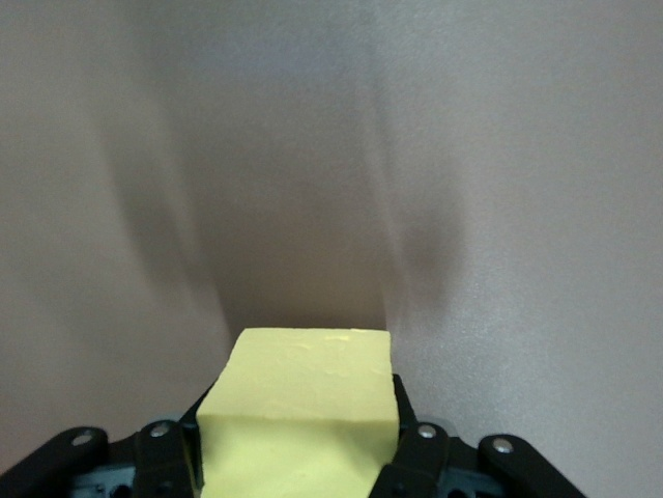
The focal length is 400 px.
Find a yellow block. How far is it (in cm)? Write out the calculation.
Pixel: (297, 417)
Edge pixels: (198, 412), (397, 412)
Span in the image = 397 - 198 = 199 px
True span ≈ 5.9 cm
Depth = focal length × true span / span in the image = 400 × 5.9 / 199 = 11.9 cm
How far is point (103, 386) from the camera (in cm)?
20.4
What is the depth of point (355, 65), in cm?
15.2
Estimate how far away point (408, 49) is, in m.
0.15
